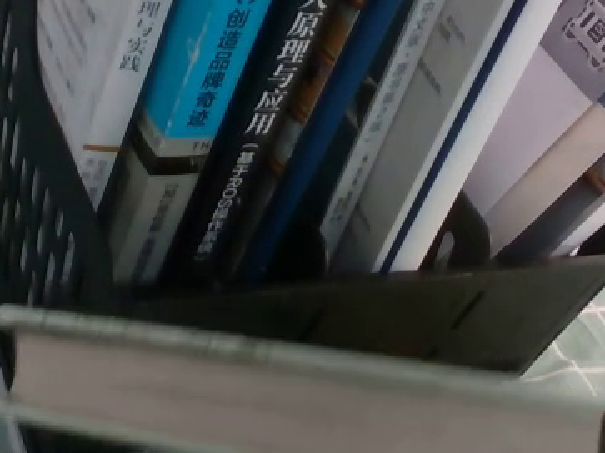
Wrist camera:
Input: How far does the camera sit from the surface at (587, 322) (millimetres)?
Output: 555 mm
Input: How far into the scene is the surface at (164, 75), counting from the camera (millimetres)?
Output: 305 mm
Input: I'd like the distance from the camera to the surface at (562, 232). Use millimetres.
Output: 430 mm
